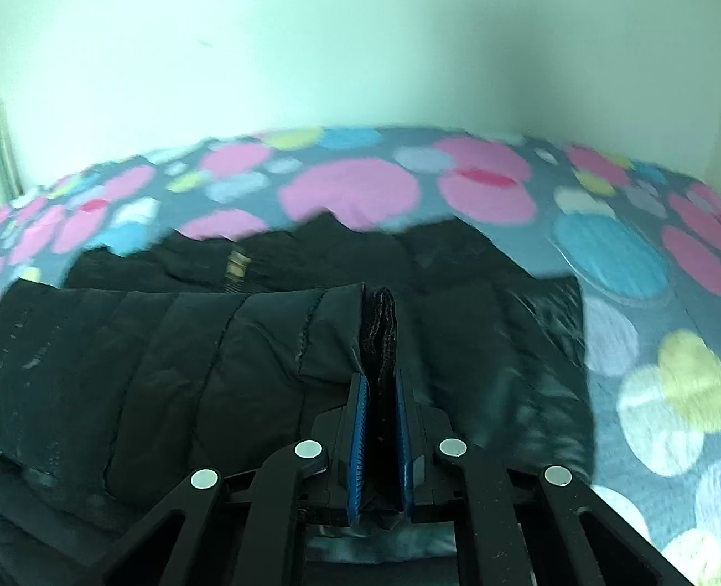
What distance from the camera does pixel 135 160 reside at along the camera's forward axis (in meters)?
0.545

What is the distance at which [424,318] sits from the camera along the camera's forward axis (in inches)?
7.71

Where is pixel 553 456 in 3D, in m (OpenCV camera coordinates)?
(0.092, 0.080, 0.132)

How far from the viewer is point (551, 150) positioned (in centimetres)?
46.4

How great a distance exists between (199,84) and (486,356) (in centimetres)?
63.6

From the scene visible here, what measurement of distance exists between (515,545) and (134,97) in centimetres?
79.4

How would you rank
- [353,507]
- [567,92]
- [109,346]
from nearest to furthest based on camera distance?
1. [353,507]
2. [109,346]
3. [567,92]

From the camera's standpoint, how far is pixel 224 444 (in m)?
0.109

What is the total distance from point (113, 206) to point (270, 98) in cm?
31.8

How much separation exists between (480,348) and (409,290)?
71 millimetres

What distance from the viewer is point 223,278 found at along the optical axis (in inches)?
10.03

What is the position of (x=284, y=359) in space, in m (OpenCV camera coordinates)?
(-0.029, 0.025, 0.126)

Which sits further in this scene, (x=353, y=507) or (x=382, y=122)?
(x=382, y=122)

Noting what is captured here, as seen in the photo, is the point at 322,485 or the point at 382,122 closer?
the point at 322,485

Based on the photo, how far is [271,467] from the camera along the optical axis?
65mm

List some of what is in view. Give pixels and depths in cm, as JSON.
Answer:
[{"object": "plain pale wall", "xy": [377, 39], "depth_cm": 43.2}, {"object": "black quilted puffer jacket", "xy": [278, 348], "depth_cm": 12.8}]

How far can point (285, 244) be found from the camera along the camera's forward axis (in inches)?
10.40

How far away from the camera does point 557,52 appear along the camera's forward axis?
398mm
